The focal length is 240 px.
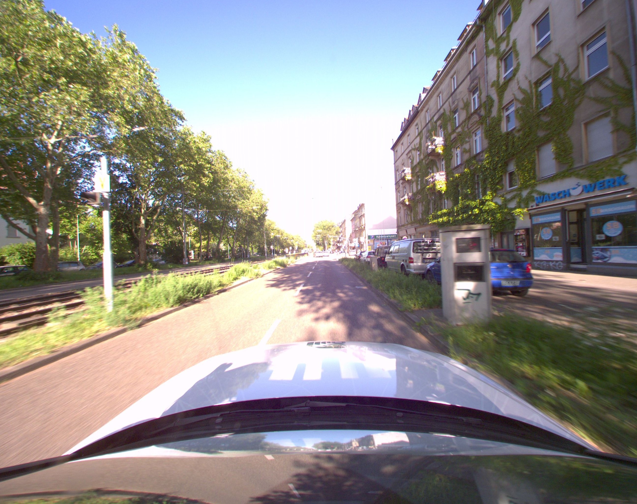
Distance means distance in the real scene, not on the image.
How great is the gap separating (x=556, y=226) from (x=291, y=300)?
1693cm

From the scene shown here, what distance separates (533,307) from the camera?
5685 millimetres

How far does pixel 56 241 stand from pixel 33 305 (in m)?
19.9

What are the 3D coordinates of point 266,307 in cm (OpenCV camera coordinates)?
(-155, 155, 657)

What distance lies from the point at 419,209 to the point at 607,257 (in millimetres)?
20291

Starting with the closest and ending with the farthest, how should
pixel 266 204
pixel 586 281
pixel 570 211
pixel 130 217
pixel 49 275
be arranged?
pixel 586 281, pixel 570 211, pixel 49 275, pixel 130 217, pixel 266 204

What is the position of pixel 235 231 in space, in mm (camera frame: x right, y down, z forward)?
(-21915, -4719, 59755)

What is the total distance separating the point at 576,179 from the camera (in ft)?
37.7

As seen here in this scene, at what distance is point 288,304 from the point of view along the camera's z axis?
699cm

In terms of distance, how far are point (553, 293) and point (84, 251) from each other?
5844 centimetres

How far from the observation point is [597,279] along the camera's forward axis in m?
9.11

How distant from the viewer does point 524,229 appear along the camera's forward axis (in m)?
14.3

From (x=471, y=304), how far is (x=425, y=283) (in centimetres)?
289

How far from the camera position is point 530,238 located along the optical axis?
14.1m

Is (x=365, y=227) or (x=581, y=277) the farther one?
(x=365, y=227)

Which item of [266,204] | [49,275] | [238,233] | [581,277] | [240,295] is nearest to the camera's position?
[240,295]

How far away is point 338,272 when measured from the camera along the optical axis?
17.1 meters

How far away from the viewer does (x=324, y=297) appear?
26.3 ft

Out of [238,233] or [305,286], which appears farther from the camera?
[238,233]

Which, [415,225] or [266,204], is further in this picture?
[266,204]

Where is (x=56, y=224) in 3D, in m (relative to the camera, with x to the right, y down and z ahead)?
(-25.44, -2.45, 22.79)

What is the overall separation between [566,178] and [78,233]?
60.1m

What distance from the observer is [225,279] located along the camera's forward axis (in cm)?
1166
